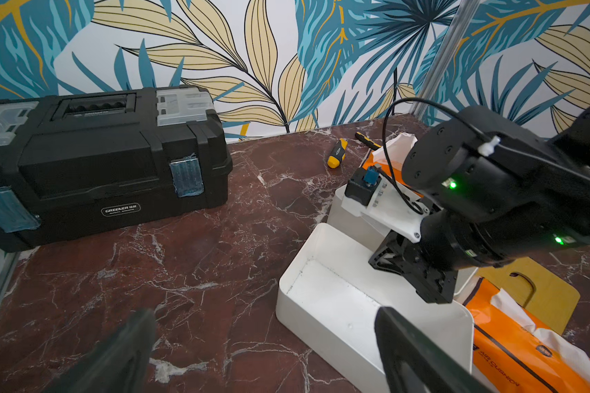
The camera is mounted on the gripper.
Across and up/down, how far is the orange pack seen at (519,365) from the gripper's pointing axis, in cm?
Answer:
30.2 cm right, 21.1 cm down
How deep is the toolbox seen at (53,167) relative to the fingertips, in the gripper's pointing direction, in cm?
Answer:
24.0 cm
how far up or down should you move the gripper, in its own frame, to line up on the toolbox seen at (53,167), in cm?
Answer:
3.7 cm down
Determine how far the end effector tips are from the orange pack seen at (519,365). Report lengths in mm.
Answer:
380 mm
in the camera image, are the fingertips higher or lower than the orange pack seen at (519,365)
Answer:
higher
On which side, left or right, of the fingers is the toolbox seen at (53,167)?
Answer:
left
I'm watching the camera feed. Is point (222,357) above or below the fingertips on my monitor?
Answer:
below
